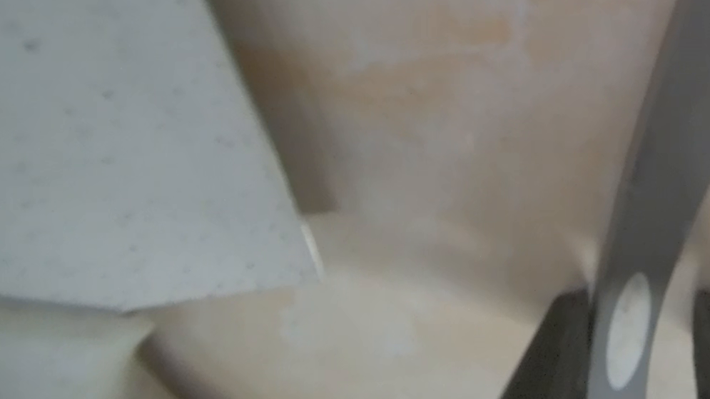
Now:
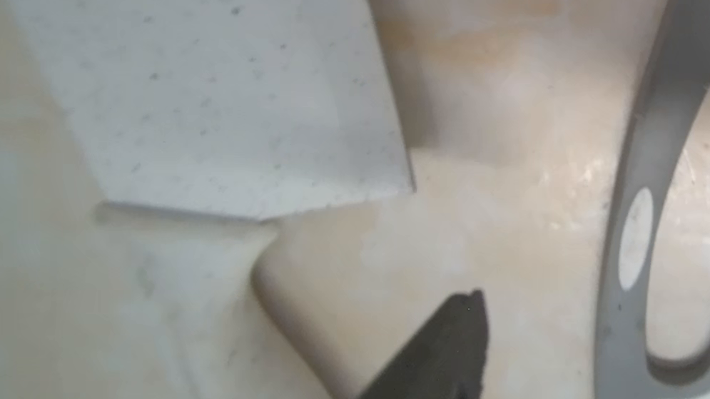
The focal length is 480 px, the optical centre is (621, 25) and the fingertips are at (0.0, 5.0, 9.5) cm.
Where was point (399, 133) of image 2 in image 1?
[292, 206]
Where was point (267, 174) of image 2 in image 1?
[122, 257]
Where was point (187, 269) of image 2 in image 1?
[32, 375]
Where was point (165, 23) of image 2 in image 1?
out of view
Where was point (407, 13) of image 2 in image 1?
[291, 40]
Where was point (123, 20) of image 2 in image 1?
out of view
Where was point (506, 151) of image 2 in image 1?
[452, 218]
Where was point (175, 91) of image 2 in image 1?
out of view
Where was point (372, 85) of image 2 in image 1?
[244, 145]
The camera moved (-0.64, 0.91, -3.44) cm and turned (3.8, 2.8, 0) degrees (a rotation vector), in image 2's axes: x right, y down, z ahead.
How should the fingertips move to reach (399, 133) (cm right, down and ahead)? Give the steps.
Match in image 1: (292, 206)
Lens distortion: small
With the camera's turn undone = (292, 206) rotated by (-3.8, -2.8, 0) degrees = (246, 251)
Disparity in x = 246 − 399 = -153 px
Pixels from centre = 246 − 621 = -375 px
Depth = (focal length × move right − pixels from centre × move ahead) / disparity = (480 × (-0.64) − (-375) × (-3.44)) / (-153) = (-307.2 − 1290) / (-153) = -1597.2 / (-153) = 10.4 cm
Right of the camera ≈ -4.9 cm
Down from the camera ≈ 2.2 cm
From the fingertips = (right, down, depth) − fingertips = (-4.9, 2.2, 10.4) − (0.0, 5.0, 9.5) = (-4.9, -2.8, 0.9) cm
If I closed now, would that point be between the fingertips? no
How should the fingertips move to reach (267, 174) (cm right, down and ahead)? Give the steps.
Match in image 1: (122, 257)
Lens distortion: small
With the camera's turn undone = (122, 257) rotated by (-3.8, -2.8, 0) degrees = (50, 312)
Disparity in x = 50 − 267 = -217 px
Pixels from centre = 50 − 621 = -571 px
Depth = (focal length × move right − pixels from centre × move ahead) / disparity = (480 × (-0.64) − (-571) × (-3.44)) / (-217) = (-307.2 − 1964.24) / (-217) = -2271.44 / (-217) = 10.5 cm
Right of the camera ≈ -7.8 cm
Down from the camera ≈ 3.1 cm
From the fingertips = (right, down, depth) − fingertips = (-7.8, 3.1, 10.5) − (0.0, 5.0, 9.5) = (-7.8, -1.9, 1.0) cm
If I closed now, would that point be between the fingertips? no
